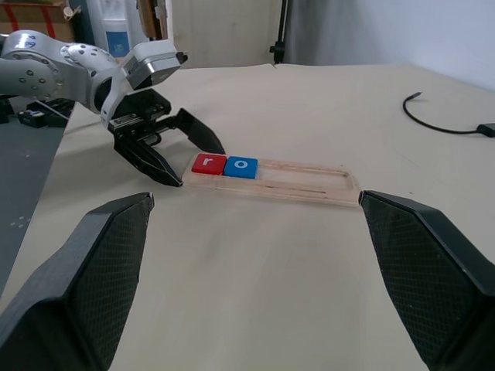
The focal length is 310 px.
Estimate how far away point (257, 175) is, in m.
0.34
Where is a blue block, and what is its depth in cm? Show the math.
Pixel: (240, 166)
Edges: (225, 165), (257, 169)
Size in pixels = sqrt((257 - 225)^2 + (169 - 165)^2) = 32 px
Real size ≈ 3.4 cm
Distance from the camera = focal length * real size / size in pixels = 310 * 3.4 / 32 = 32.9 cm
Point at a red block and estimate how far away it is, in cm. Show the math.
Pixel: (206, 164)
Edges: (194, 162), (224, 165)
Size in pixels = sqrt((224 - 194)^2 + (165 - 162)^2) = 30 px
Real size ≈ 3.4 cm
Distance from the camera = focal length * real size / size in pixels = 310 * 3.4 / 30 = 35.1 cm
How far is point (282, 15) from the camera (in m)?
1.02
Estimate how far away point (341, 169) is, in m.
0.35
